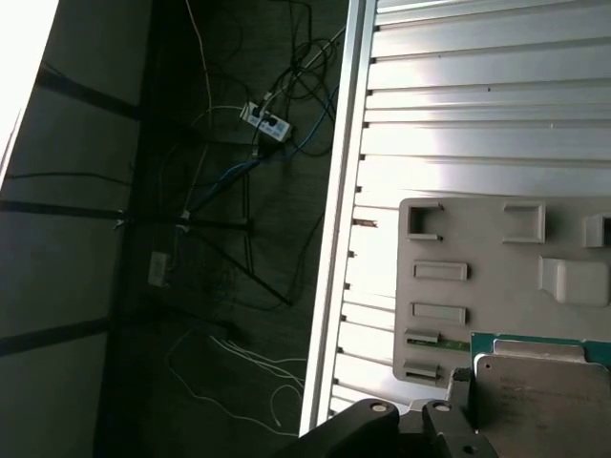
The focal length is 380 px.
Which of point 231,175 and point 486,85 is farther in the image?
point 231,175

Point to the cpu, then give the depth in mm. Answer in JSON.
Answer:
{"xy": [539, 386], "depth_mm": 134}

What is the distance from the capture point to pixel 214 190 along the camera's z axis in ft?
4.03

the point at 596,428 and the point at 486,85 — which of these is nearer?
the point at 596,428

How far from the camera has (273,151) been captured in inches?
45.35

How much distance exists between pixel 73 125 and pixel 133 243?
461 mm

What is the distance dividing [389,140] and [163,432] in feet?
4.51

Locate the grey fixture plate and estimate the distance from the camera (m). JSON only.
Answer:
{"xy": [497, 276], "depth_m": 0.304}

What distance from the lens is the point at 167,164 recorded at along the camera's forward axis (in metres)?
1.39

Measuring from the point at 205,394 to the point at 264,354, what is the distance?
0.27 metres

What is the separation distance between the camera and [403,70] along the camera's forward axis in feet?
1.09

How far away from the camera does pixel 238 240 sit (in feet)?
3.93

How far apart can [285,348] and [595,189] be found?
972 mm

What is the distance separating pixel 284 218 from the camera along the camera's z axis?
1139 mm

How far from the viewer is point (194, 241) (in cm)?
126.7

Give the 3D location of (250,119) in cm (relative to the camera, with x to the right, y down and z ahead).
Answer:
(-16.4, -36.1, 116.6)

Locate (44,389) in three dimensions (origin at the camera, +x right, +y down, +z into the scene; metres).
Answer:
(-0.903, 0.535, 1.305)

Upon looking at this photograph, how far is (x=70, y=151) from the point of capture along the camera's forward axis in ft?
4.34

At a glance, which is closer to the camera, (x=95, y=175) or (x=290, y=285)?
(x=290, y=285)
